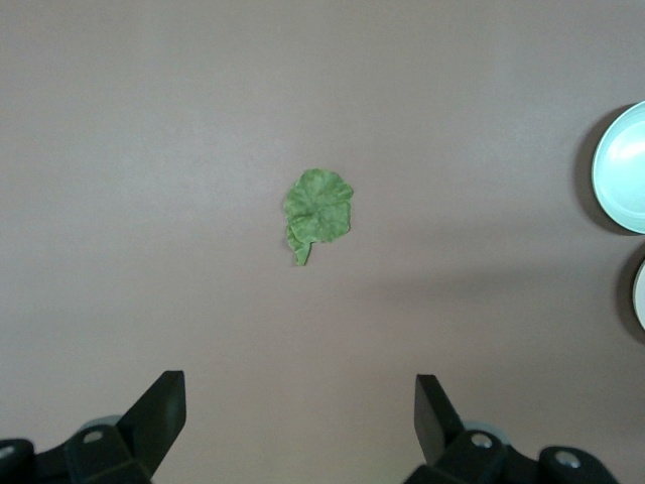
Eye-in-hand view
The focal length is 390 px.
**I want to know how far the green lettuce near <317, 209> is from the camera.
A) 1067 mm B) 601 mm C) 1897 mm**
B)

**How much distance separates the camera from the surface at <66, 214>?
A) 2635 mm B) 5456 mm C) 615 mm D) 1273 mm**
C)

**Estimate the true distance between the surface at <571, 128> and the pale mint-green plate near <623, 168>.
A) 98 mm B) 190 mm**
A)

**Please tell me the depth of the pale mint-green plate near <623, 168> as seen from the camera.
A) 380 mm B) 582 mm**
B)

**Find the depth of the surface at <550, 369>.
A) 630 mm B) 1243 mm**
A)

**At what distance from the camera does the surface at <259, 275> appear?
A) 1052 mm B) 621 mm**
B)

